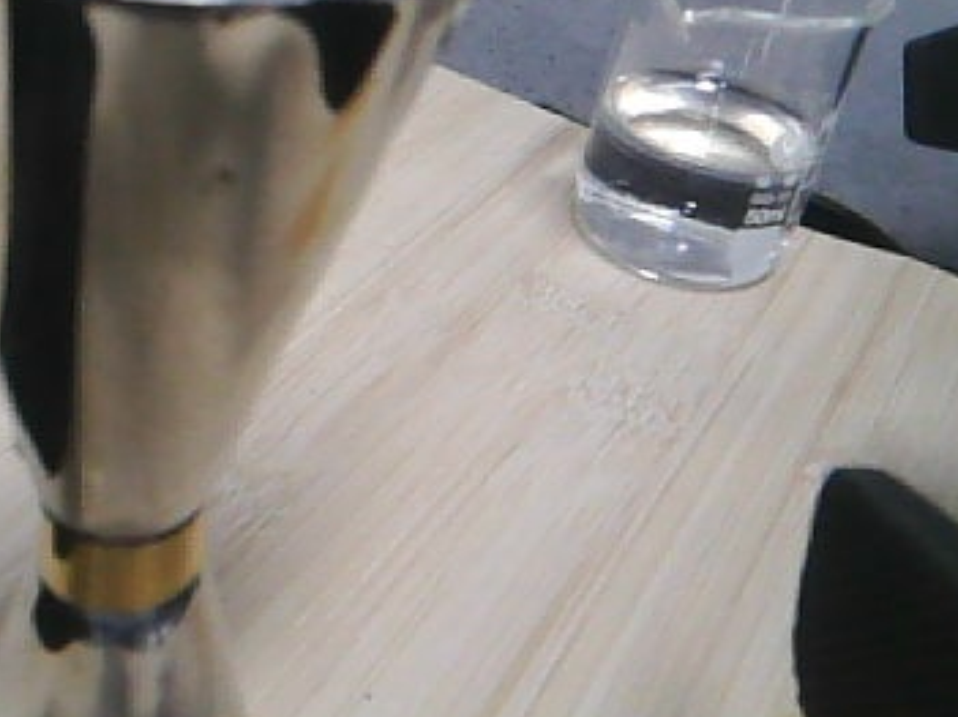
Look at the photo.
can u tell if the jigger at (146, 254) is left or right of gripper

left

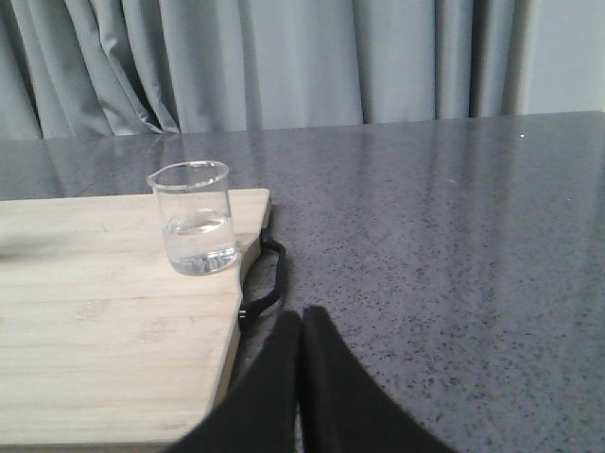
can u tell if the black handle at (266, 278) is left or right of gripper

left

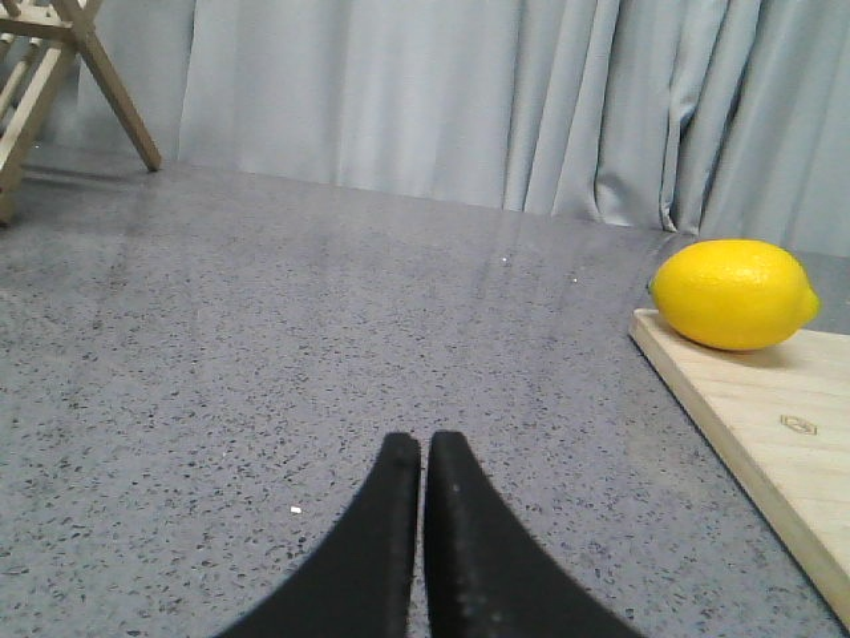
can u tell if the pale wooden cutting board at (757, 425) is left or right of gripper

right

